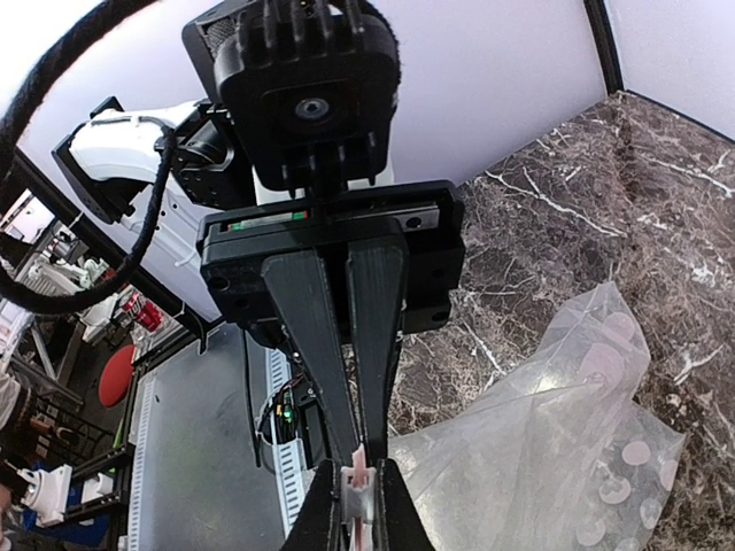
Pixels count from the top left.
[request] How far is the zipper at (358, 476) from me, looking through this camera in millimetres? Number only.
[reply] 100
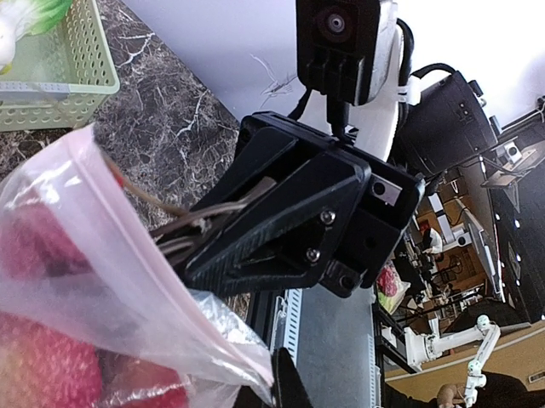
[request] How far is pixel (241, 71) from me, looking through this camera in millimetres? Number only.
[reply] 621
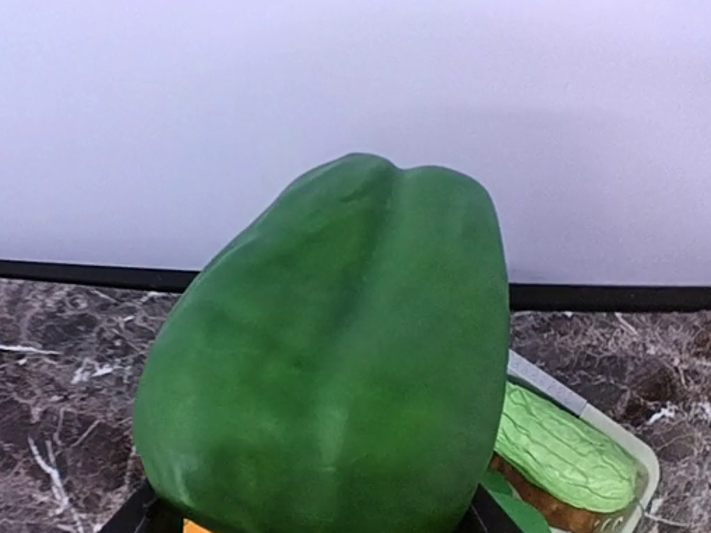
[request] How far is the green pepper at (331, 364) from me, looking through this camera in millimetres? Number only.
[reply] 73
